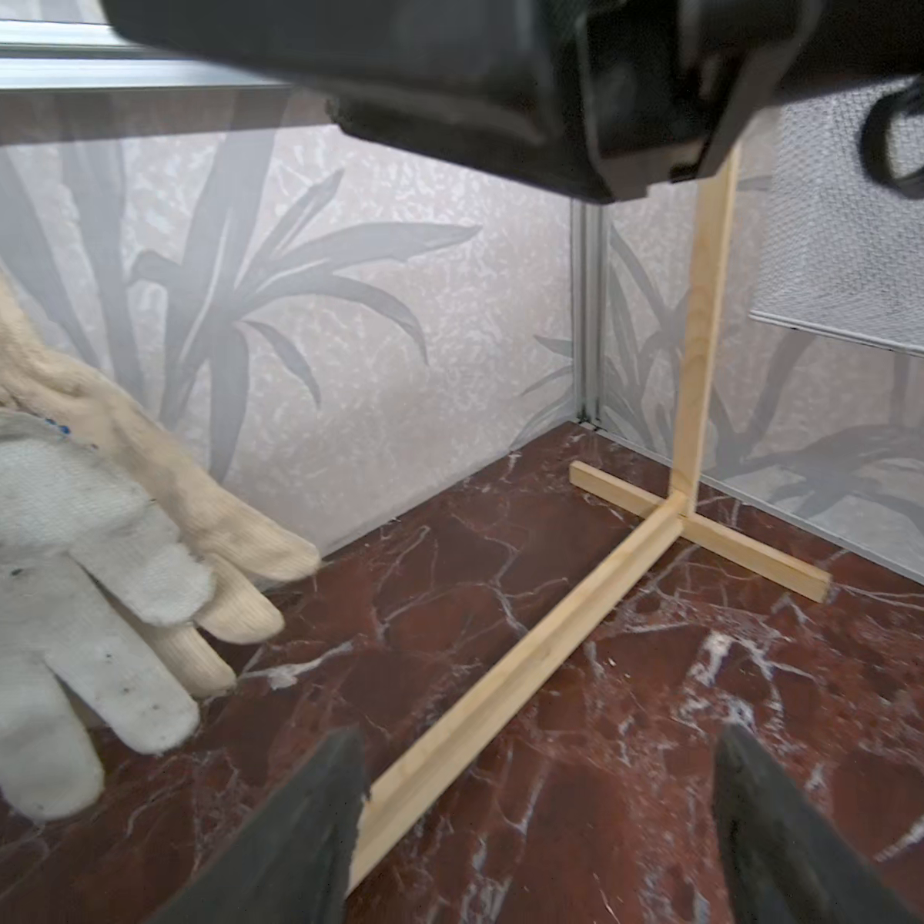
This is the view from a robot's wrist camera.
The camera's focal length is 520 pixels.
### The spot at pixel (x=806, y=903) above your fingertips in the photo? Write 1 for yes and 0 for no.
0

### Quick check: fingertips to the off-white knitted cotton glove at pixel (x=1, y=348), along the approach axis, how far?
13.1 cm

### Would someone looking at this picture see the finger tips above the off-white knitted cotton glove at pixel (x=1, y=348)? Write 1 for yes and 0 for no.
0

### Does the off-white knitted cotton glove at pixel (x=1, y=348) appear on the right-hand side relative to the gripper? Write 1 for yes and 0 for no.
0

